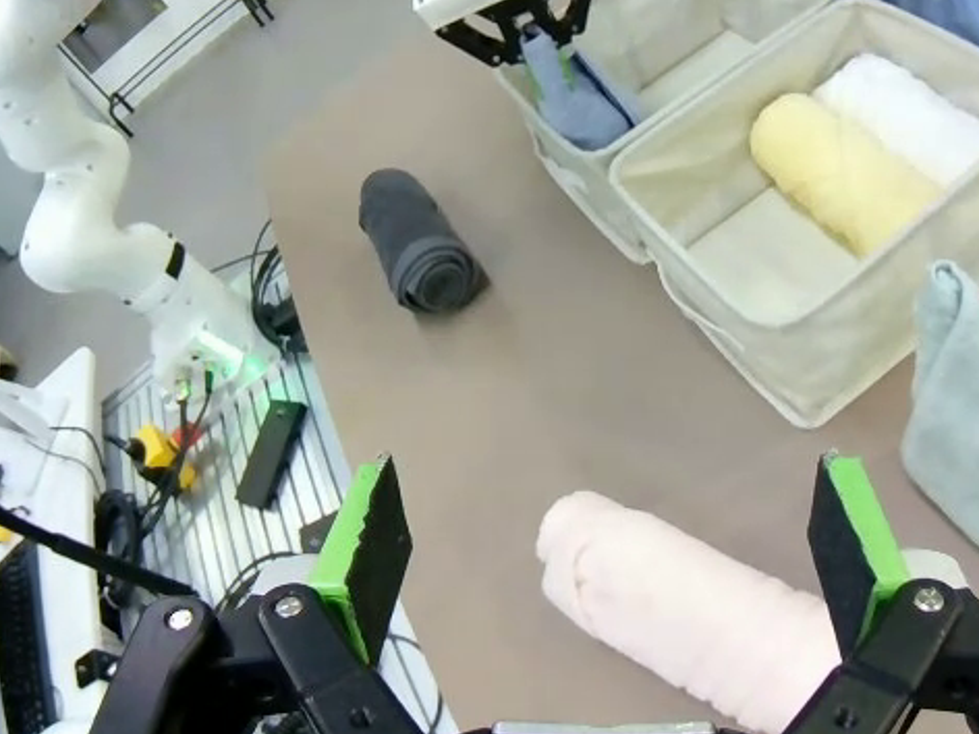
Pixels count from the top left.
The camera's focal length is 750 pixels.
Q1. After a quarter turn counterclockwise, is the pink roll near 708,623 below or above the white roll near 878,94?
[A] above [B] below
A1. [B]

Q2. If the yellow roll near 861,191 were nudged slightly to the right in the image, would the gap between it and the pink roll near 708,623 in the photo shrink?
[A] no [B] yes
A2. [A]

